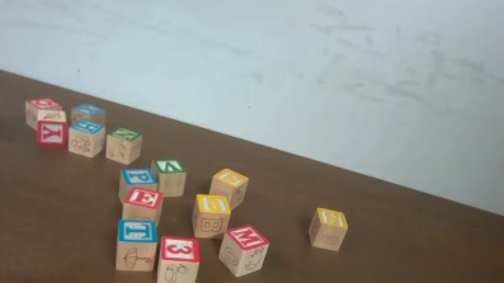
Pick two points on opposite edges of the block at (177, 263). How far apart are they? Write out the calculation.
True span ≈ 3.1 cm
Opposite edges: (159, 262), (199, 266)
Span in the image = √((199 − 159)² + (266 − 262)²) = 40 px
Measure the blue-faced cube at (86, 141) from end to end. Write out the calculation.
True span ≈ 4.2 cm
Opposite edges: (86, 121), (86, 156)
Span in the image = 156 − 121 = 35 px
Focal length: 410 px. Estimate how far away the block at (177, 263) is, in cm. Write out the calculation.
Distance = focal length × true span ÷ span in the image = 410 × 3.1 ÷ 40 = 31.8 cm
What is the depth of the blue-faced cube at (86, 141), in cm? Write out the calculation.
Distance = focal length × true span ÷ span in the image = 410 × 4.2 ÷ 35 = 49.2 cm
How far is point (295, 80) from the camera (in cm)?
58.2
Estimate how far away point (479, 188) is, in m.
0.612
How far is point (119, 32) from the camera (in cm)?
58.6
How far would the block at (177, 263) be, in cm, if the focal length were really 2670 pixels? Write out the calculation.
Distance = focal length × true span ÷ span in the image = 2670 × 3.1 ÷ 40 = 206.9 cm
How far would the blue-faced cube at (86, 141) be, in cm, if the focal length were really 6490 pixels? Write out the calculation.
Distance = focal length × true span ÷ span in the image = 6490 × 4.2 ÷ 35 = 778.8 cm
